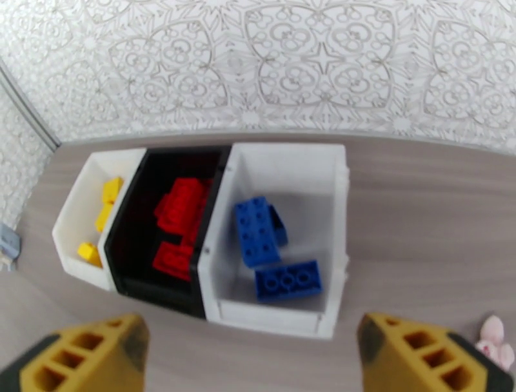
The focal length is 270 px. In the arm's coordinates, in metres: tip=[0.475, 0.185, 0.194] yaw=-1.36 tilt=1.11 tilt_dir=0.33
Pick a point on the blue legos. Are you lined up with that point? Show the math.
Blue legos: pixel (258, 231)
Going straight down, the gripper lands at: (299, 350)
Error right in the picture ~ -0.027 m
Error up in the picture ~ 0.105 m
Picture right, in the arm's axes = (cos(yaw), sin(yaw)) = (cos(-1.36), sin(-1.36)) = (0.209, -0.978)
Picture up, in the arm's axes = (-sin(yaw), cos(yaw)) = (0.978, 0.209)
Move = error right * picture right + error up * picture up = -0.027 * (0.209, -0.978) + 0.105 * (0.978, 0.209) = (0.097, 0.048) m
Target = tip + move = (0.475, 0.185) + (0.097, 0.048) = (0.572, 0.233) m
Distance to move = sqrt(0.097**2 + 0.048**2) = 0.108 m
Lined up (within 0.02 m)? 0.108 >= 0.02, so no
